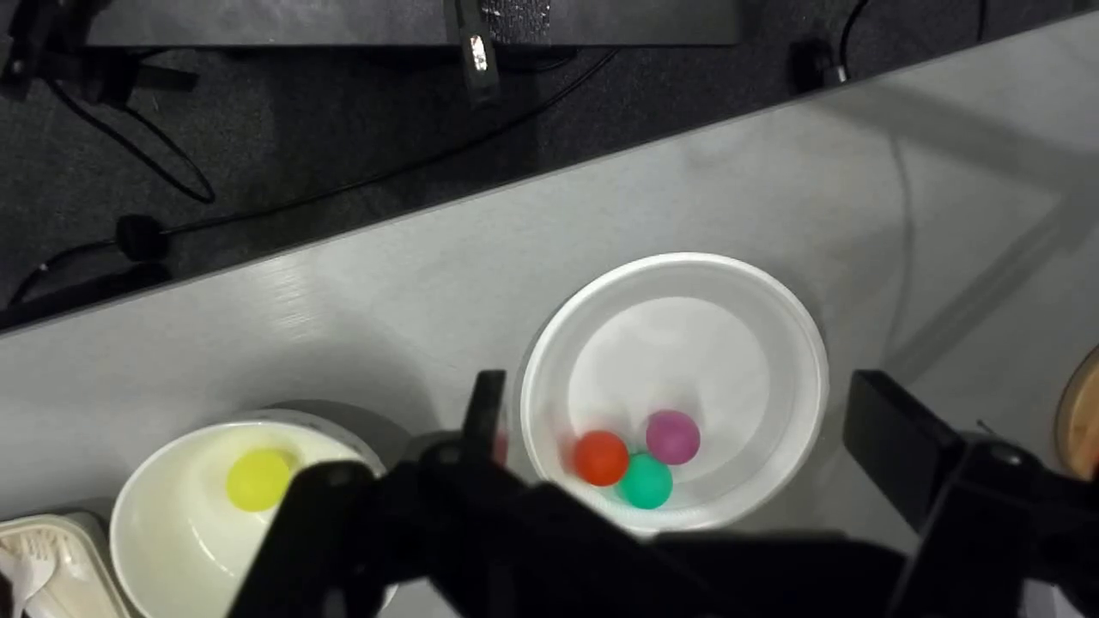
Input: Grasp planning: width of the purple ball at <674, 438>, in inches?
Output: Roughly 1.5in.
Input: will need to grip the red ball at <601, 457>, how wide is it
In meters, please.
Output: Roughly 0.043m.
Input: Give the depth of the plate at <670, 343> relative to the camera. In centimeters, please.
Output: Roughly 46.2cm.
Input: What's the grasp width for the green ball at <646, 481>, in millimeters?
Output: Roughly 35mm.
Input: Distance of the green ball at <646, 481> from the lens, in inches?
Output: Roughly 17.8in.
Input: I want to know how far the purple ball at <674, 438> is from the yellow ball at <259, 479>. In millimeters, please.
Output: Roughly 288mm.
